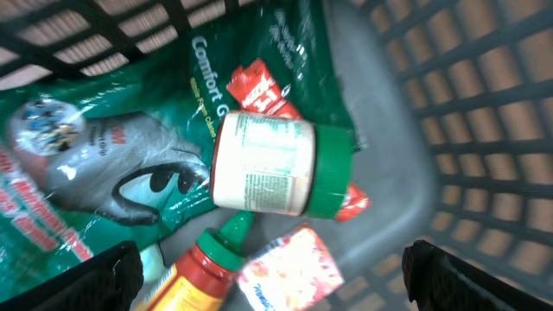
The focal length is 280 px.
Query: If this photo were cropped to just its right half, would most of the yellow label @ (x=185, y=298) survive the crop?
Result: No
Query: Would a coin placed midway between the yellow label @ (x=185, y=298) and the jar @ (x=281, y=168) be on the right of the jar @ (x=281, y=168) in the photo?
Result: No
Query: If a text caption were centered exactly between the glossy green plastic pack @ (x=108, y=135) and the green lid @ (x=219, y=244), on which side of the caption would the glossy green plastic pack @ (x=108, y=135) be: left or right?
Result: Left
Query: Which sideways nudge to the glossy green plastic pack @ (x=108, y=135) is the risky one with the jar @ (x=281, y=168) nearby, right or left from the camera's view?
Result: Right
